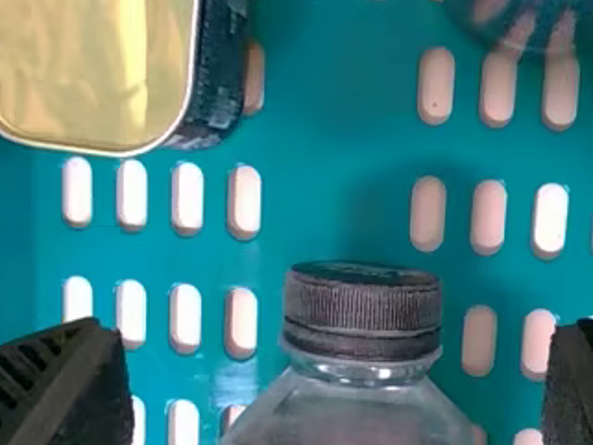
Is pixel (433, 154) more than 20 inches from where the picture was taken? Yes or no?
no
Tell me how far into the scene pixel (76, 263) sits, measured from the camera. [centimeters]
around 23.7 centimeters
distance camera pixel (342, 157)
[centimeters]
around 21.8 centimeters
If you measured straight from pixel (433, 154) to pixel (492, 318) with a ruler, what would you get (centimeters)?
around 5.3 centimeters
